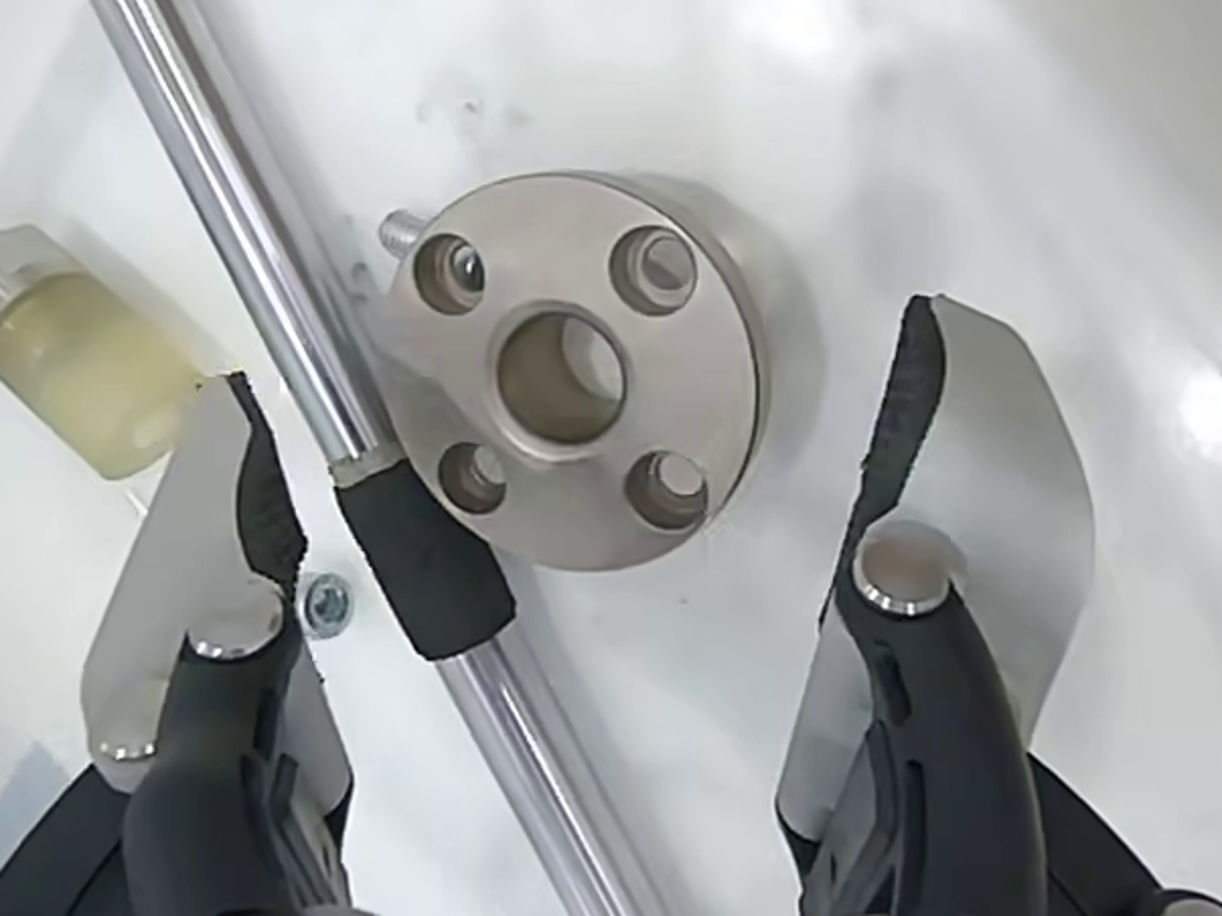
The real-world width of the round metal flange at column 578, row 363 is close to 6 centimeters.
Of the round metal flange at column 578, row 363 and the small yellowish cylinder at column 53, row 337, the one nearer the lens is the round metal flange.
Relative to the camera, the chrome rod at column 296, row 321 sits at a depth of 16 centimeters.
